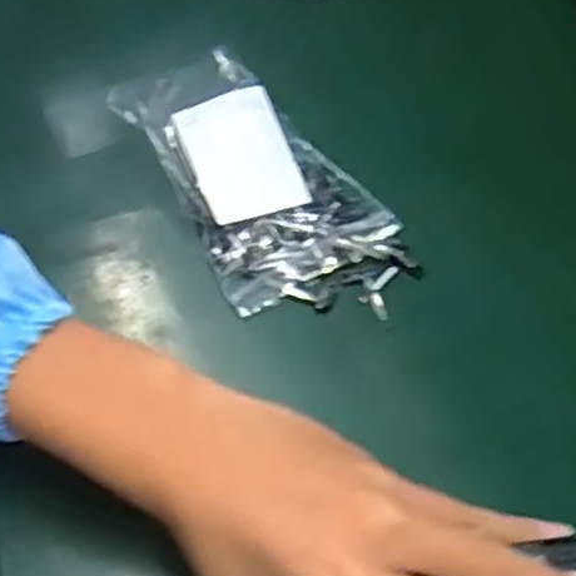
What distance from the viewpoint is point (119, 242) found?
0.471 m

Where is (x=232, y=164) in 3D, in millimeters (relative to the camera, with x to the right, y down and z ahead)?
(-28, -61, 435)

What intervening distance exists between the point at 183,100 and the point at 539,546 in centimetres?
27.9

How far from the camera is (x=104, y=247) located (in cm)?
47.0

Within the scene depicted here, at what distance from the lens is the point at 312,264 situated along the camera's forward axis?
42.9 cm

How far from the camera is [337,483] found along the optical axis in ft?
0.998

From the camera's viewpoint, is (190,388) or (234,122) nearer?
(190,388)

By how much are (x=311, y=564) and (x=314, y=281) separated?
0.173 metres

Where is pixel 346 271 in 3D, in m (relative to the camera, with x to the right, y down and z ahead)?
(0.029, -0.008, 0.434)

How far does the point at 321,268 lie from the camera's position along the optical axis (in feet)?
1.411

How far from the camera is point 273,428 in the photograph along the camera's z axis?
0.317 m

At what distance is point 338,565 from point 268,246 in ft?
0.609

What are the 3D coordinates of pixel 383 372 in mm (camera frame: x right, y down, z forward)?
(45, 40, 406)

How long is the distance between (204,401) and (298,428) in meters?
0.037

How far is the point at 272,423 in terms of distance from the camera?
0.319m

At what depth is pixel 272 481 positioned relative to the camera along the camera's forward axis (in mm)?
301

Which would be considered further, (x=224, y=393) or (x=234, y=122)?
(x=234, y=122)

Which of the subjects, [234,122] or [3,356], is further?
[234,122]

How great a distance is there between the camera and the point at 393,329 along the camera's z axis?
0.420m

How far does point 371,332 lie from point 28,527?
17.9 centimetres

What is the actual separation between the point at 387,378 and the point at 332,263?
0.217 feet
